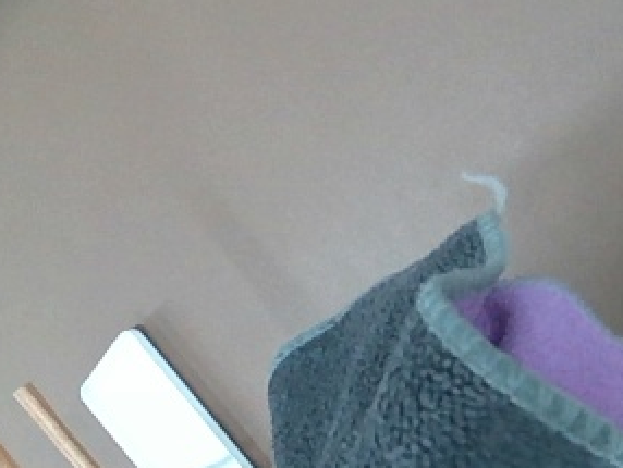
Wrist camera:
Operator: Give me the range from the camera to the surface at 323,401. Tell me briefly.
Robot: Roughly 14.1 cm from the viewpoint.
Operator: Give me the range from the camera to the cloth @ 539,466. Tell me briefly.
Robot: Roughly 10.5 cm from the viewpoint.
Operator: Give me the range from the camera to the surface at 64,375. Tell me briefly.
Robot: Roughly 75.4 cm from the viewpoint.
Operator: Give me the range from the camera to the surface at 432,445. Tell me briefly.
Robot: Roughly 11.1 cm from the viewpoint.
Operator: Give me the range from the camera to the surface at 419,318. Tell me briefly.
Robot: Roughly 11.6 cm from the viewpoint.
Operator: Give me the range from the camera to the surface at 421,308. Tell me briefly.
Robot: Roughly 11.7 cm from the viewpoint.
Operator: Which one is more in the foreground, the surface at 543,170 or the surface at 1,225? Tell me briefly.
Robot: Going with the surface at 543,170.
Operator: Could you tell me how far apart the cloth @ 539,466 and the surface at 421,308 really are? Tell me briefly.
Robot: Estimated: 2.7 cm.
